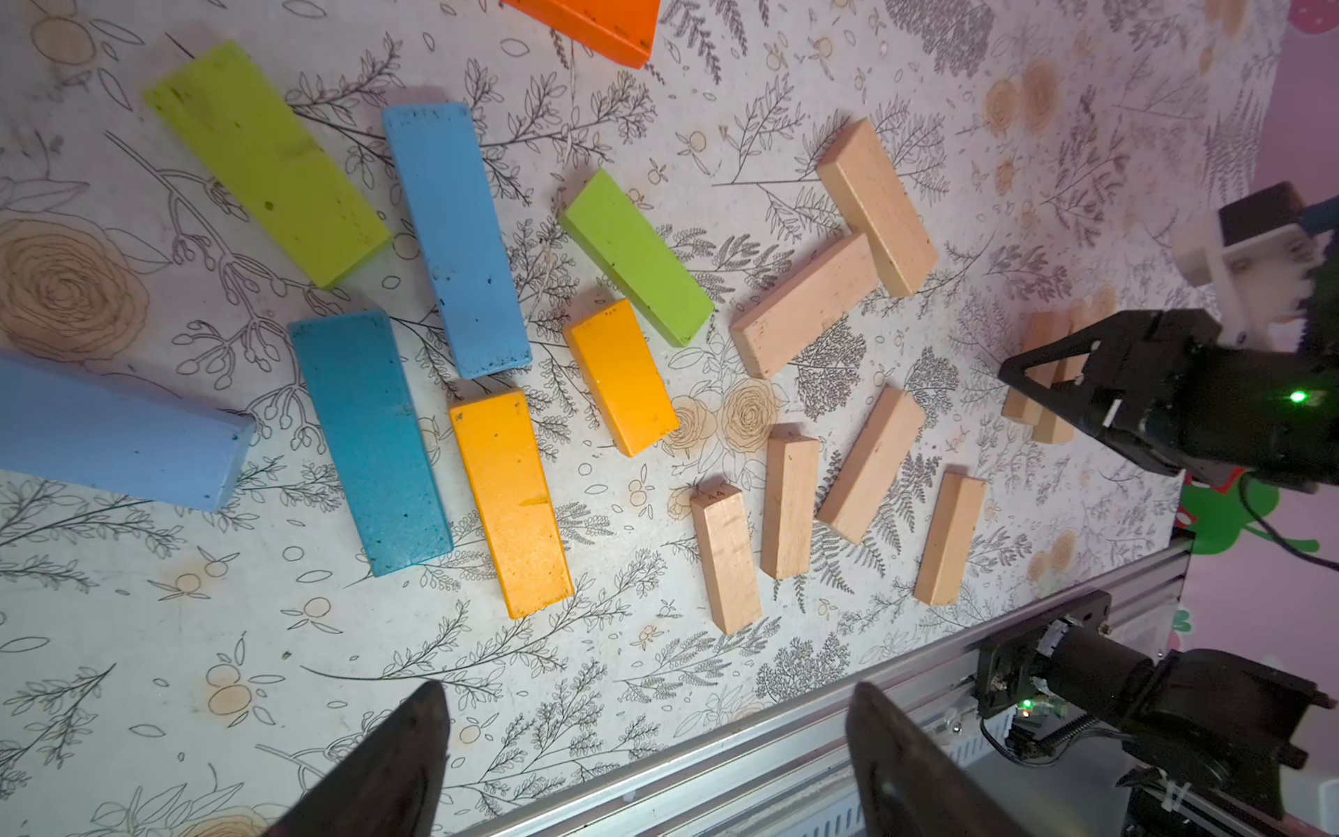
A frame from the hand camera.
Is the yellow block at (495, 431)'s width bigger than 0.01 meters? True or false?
True.
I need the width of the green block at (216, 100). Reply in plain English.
0.029 meters or so.
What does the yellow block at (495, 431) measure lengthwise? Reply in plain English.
It comes to about 0.089 meters.
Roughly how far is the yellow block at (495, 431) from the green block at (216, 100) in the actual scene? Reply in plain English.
0.122 meters or so.
